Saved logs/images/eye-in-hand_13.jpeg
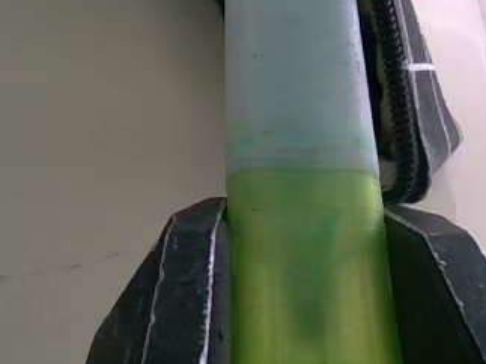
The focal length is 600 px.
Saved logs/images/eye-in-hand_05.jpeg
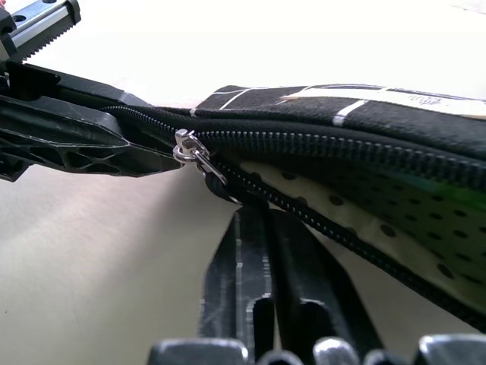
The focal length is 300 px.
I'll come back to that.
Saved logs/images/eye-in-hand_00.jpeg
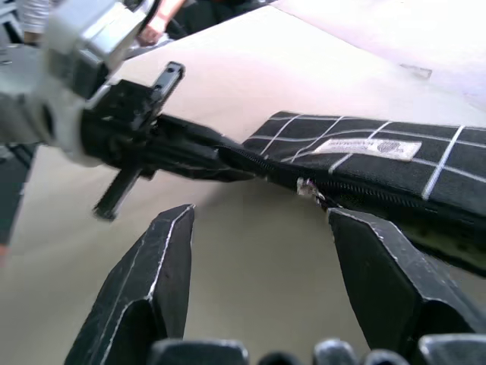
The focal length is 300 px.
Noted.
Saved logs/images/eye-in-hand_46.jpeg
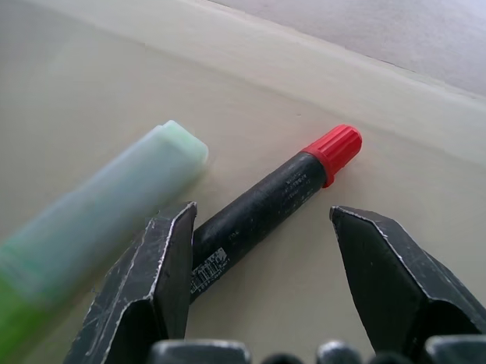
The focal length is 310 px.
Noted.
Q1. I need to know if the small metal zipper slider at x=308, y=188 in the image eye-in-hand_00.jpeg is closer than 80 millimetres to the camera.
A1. No.

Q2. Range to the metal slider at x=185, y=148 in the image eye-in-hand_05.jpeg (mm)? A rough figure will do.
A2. ~89 millimetres.

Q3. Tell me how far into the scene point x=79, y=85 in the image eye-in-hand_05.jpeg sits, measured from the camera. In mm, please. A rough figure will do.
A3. ~99 millimetres.

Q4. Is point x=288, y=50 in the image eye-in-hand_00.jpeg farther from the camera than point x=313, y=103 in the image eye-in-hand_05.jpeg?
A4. Yes.

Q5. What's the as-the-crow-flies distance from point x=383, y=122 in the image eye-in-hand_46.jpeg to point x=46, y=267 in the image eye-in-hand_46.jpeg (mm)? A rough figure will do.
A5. ~148 millimetres.

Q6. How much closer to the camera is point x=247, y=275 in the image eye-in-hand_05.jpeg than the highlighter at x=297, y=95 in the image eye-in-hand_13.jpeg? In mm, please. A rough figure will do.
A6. 37 millimetres.

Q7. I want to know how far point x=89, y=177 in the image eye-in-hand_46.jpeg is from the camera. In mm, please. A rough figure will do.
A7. ~116 millimetres.

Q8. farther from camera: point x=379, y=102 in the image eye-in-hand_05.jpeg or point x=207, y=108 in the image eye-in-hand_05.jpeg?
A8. Point x=207, y=108 in the image eye-in-hand_05.jpeg.

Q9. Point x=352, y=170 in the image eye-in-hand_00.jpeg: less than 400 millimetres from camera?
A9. Yes.

